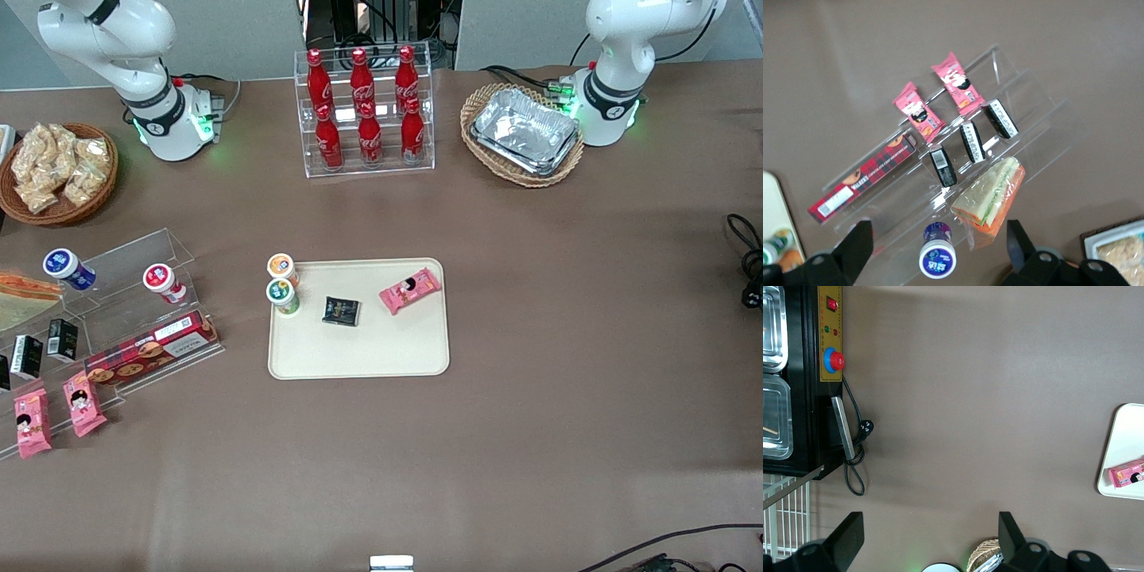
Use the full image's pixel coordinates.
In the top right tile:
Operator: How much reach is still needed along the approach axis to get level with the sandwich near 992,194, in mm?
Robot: 182 mm
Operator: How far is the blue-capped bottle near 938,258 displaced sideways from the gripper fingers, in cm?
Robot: left by 1.7 cm
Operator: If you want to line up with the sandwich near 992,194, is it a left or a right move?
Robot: right
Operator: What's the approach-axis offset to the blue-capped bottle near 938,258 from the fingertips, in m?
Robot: 0.165 m
